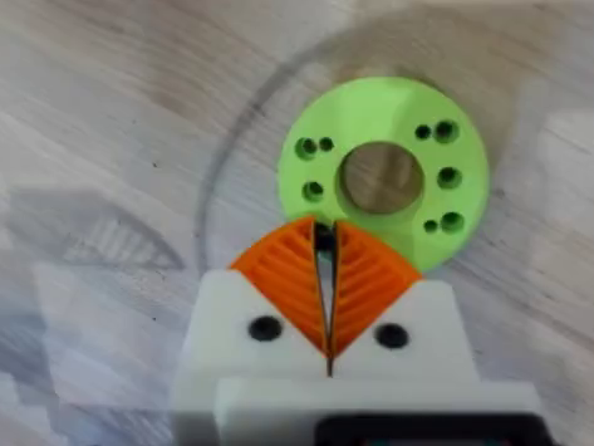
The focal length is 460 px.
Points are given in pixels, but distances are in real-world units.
Question: How far is the spot at (21, 174) from the spot at (289, 93)? Round it.
Answer: 6 in

Question: How far is the spot at (229, 207) from the spot at (536, 270)? Round it.
Answer: 6 in

Question: How far is the spot at (495, 327) from the spot at (16, 114)? Round it.
Answer: 10 in

Question: the depth at the spot at (536, 270)? Round it.
Answer: 8 in

